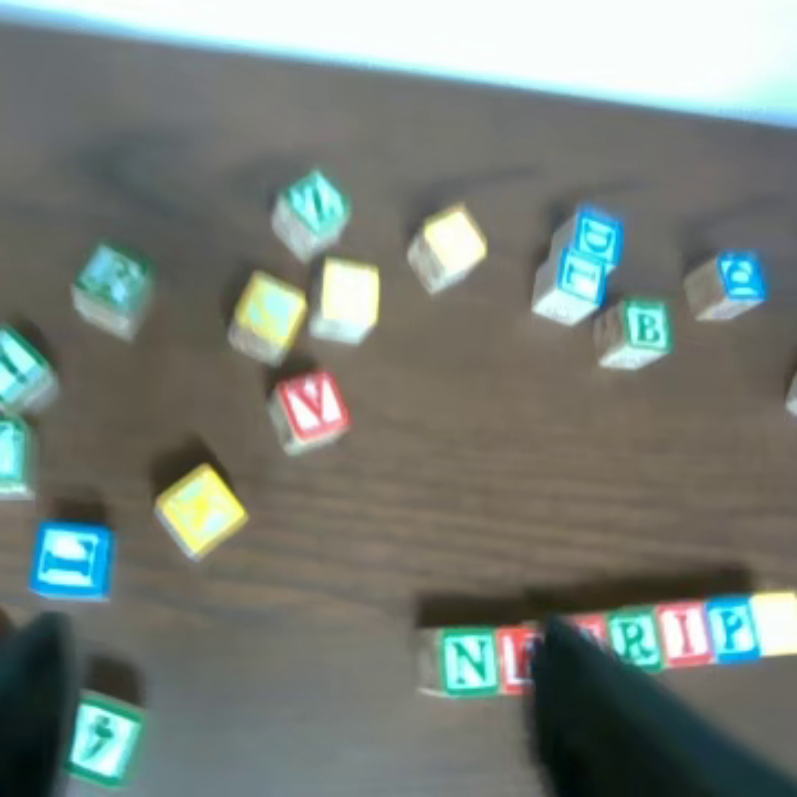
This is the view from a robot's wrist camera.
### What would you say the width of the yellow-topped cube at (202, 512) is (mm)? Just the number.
33

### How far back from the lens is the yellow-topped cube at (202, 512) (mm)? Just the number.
331

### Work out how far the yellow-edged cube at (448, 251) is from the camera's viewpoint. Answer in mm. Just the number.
406

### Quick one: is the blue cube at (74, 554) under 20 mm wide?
no

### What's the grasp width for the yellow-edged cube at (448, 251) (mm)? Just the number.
41

